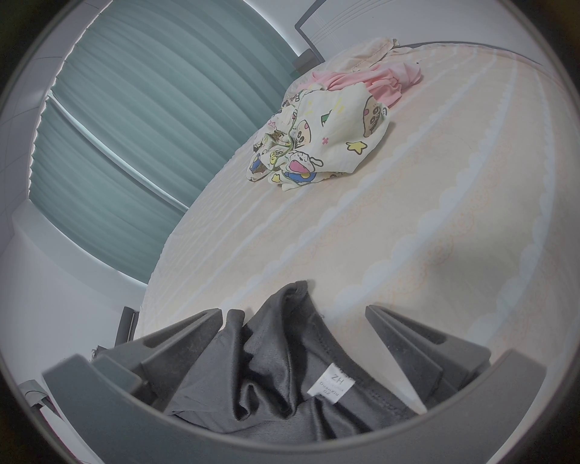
Which is at a greater distance from the camera, point (418, 310) or point (205, 243)? point (205, 243)
Which is at a greater distance from the camera, point (358, 137) or point (380, 200)? point (358, 137)
Which is at a greater distance from the camera, point (168, 154) or point (407, 185)? point (168, 154)
Is point (249, 115) at less than 30 inches from the camera? Reply YES or NO. NO
Distance from point (380, 200) to point (205, 243) in inches? 15.7 inches
Say how far point (249, 115) is from point (407, 185). Use inches. 59.8 inches
